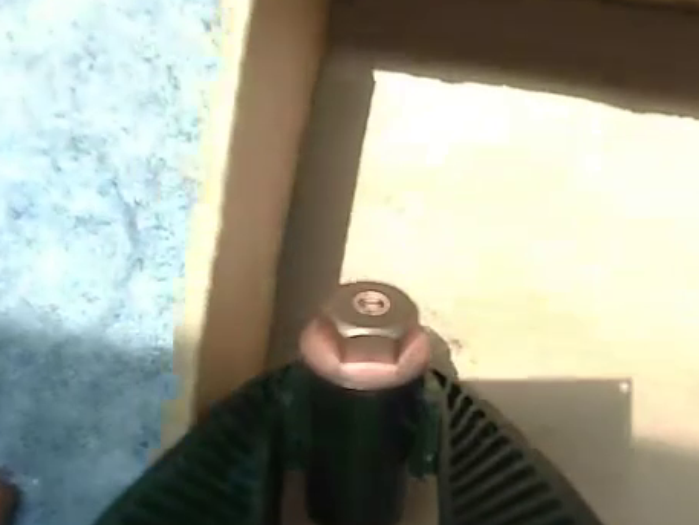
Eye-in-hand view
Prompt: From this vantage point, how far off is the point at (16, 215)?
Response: about 14.8 centimeters

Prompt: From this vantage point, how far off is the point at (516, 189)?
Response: about 14.2 centimeters

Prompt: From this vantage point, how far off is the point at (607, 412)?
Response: about 14.9 centimeters

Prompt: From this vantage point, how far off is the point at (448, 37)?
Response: about 13.8 centimeters

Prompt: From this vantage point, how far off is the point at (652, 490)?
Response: about 15.1 centimeters

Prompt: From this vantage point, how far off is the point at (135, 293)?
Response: about 15.0 centimeters

